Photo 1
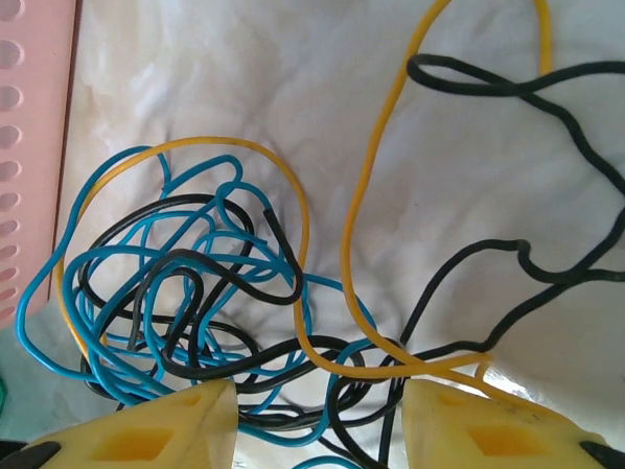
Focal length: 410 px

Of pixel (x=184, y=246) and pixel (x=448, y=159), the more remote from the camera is pixel (x=184, y=246).
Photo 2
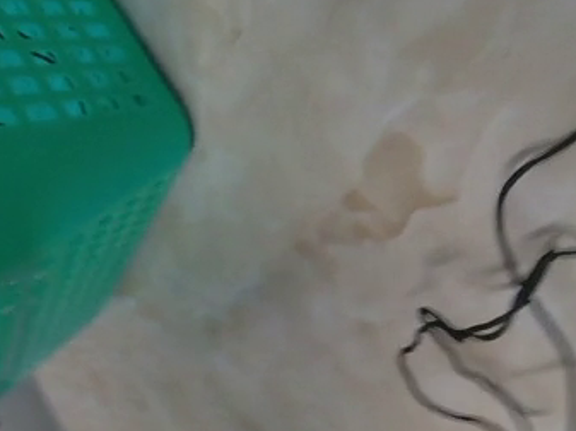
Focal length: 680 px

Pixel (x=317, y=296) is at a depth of 249 millimetres.
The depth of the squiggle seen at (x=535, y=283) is 174 millimetres.
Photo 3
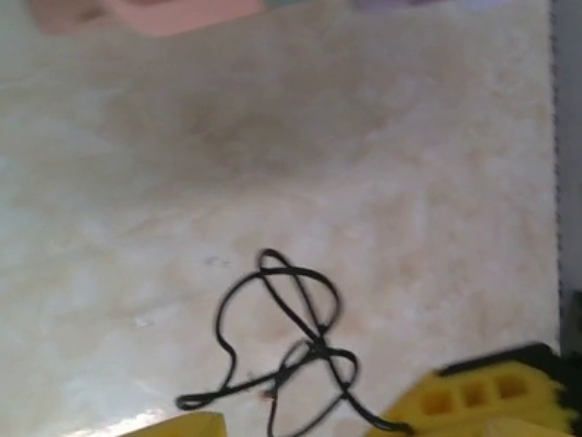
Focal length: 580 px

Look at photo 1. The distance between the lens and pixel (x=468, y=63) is 80 millimetres.
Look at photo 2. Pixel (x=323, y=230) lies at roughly 234 millimetres from the camera.
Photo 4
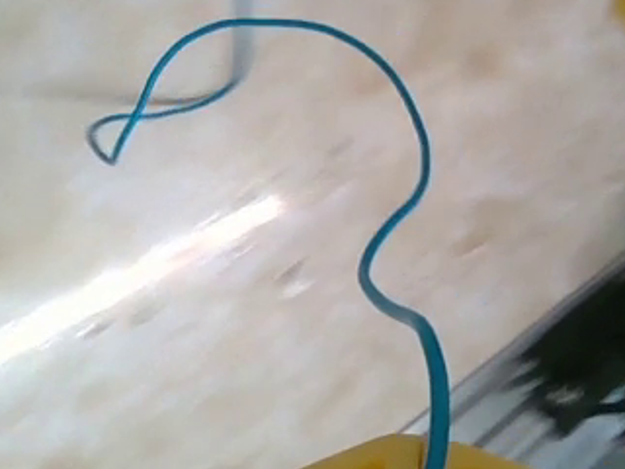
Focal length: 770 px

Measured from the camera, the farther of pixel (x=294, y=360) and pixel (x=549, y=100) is pixel (x=549, y=100).
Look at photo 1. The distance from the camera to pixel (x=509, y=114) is 78 millimetres.
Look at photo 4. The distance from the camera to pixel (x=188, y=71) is 269 millimetres.
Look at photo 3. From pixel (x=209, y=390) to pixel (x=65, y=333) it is 87 millimetres.
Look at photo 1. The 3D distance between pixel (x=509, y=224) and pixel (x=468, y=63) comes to 33 millimetres.
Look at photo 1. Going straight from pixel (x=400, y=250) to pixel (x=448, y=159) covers 24 millimetres.
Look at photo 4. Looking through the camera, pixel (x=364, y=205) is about 328 millimetres away.
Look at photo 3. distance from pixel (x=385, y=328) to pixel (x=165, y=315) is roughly 180 millimetres
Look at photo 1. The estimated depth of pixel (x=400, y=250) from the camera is 99 millimetres.
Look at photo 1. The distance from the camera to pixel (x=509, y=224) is 84 millimetres.
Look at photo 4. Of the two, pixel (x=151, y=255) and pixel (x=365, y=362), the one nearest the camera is pixel (x=151, y=255).
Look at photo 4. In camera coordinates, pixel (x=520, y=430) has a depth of 430 millimetres.
